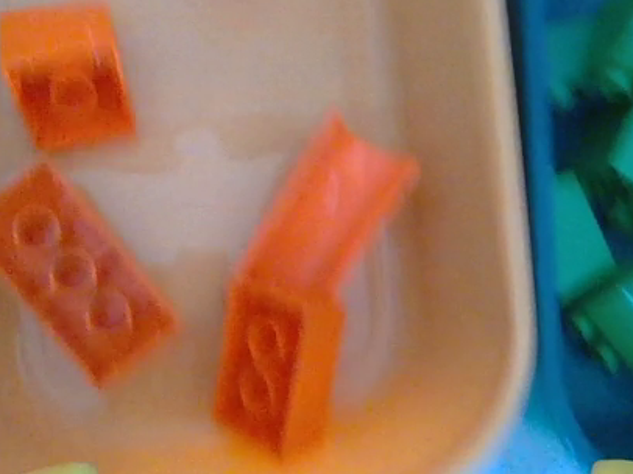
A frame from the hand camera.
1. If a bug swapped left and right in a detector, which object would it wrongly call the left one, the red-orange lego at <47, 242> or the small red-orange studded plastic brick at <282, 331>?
the small red-orange studded plastic brick
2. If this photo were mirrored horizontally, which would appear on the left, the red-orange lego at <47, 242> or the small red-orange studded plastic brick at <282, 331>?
the small red-orange studded plastic brick
